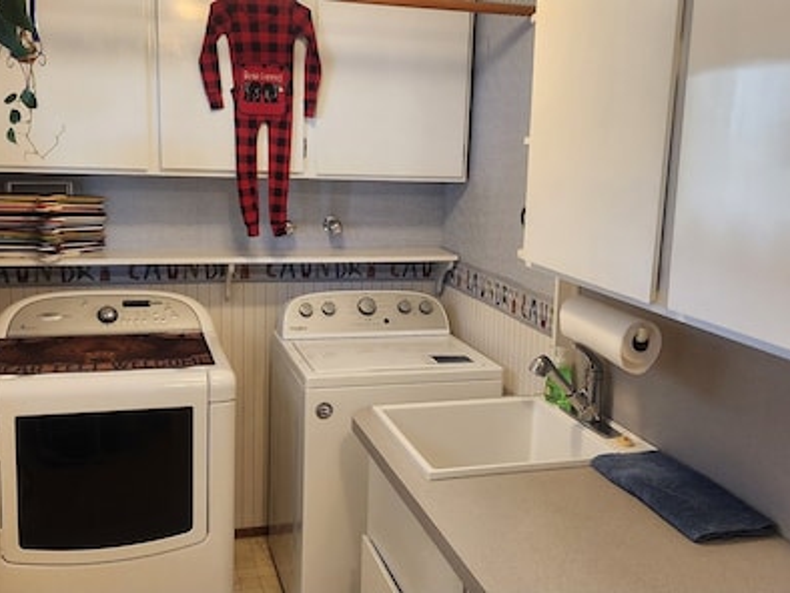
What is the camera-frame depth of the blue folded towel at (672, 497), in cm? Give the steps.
Edges: (591, 460), (777, 531)
Real size across the view ≈ 38.3 cm
Size in pixels = √((777 − 591)² + (531 − 460)²) = 199 px
Focal length ≈ 830 px
Depth = focal length × real size / size in pixels = 830 × 38.3 / 199 = 159.7 cm
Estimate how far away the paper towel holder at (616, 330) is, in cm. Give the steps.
Edges: (558, 315), (659, 355)
Real size across the view ≈ 22.4 cm
Size in pixels = √((659 − 558)² + (355 − 315)²) = 109 px
Depth = focal length × real size / size in pixels = 830 × 22.4 / 109 = 170.6 cm
